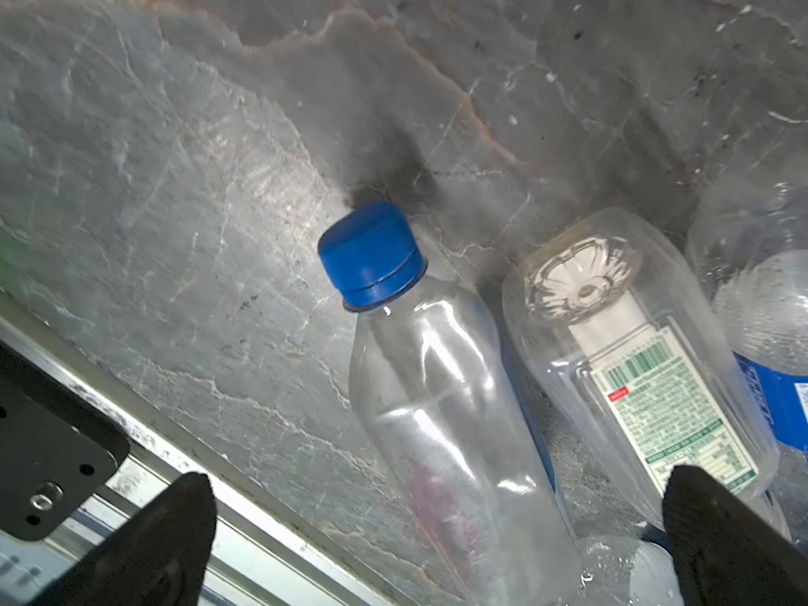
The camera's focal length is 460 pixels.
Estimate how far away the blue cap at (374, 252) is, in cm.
14.7
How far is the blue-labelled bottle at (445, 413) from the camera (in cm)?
15.4
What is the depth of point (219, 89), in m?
0.161
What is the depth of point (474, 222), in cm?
18.3
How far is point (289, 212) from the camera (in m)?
0.177
